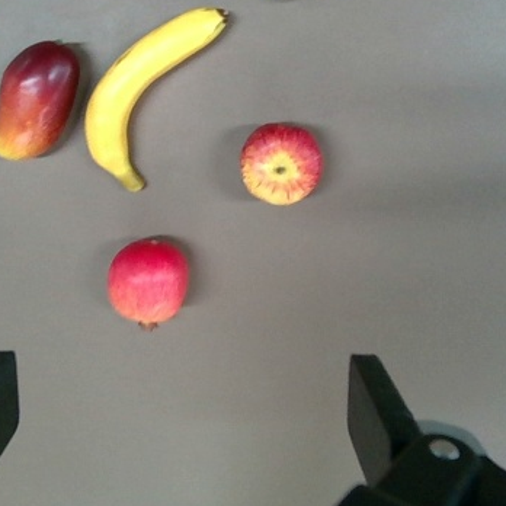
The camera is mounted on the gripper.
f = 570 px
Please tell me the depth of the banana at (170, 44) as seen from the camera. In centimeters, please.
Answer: 50.4
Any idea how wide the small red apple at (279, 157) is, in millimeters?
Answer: 71
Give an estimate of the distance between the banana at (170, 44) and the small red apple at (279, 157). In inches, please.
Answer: 5.5
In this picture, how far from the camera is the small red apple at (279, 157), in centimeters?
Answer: 48.8
